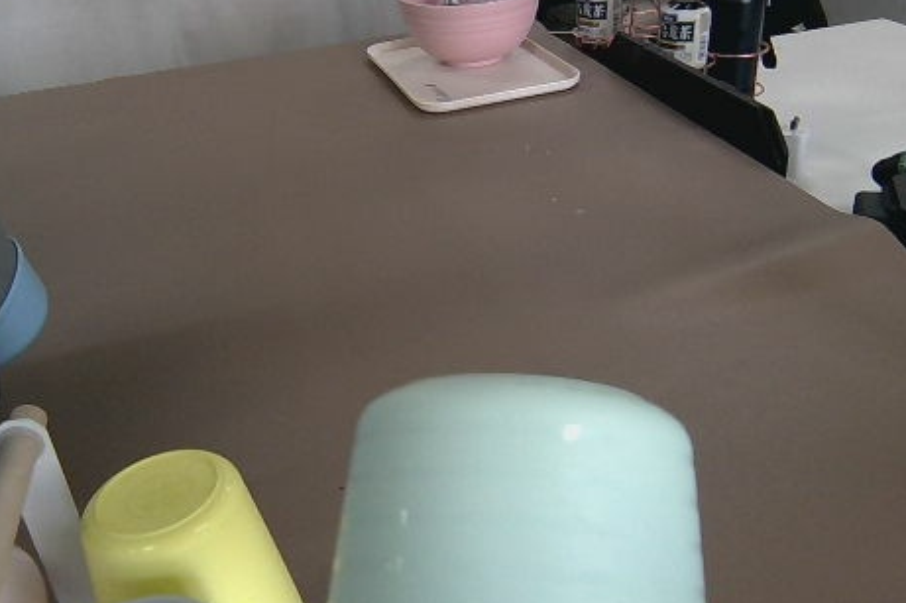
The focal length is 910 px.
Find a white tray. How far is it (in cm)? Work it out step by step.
Pixel: (531, 71)
Edge pixels: (385, 74), (578, 77)
Size in the image = sqrt((578 - 385)**2 + (77 - 74)**2) = 193 px
Physical size ~ 26.1 cm
Depth = focal length * physical size / size in the image = 910 * 26.1 / 193 = 123.1 cm
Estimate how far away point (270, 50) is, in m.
1.950
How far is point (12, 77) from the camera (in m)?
1.834
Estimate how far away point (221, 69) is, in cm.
134.3
